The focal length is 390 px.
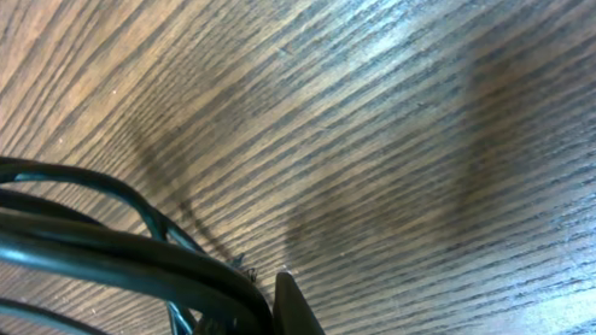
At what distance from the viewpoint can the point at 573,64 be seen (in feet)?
0.265

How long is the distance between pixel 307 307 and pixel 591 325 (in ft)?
0.227

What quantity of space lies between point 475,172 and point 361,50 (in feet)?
0.130

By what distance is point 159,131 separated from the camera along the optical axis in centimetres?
13.0

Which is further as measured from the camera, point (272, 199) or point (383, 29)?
point (272, 199)

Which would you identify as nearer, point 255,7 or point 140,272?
point 140,272

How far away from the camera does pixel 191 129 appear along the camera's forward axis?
0.124m

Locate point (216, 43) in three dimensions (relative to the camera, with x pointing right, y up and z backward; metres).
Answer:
(-0.024, 0.036, -0.110)

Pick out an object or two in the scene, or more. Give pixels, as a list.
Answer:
- cords [33, 239]

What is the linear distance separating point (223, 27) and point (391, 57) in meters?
0.048

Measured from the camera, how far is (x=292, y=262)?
0.124 metres

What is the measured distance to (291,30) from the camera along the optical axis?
10.1 cm

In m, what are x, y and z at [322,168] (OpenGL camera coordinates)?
(0.007, 0.000, -0.110)

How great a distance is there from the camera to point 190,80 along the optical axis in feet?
0.387

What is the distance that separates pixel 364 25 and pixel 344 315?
0.276ft

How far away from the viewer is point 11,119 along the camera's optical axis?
0.162 metres

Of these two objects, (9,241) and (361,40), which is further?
(361,40)

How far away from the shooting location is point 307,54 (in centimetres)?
10.1
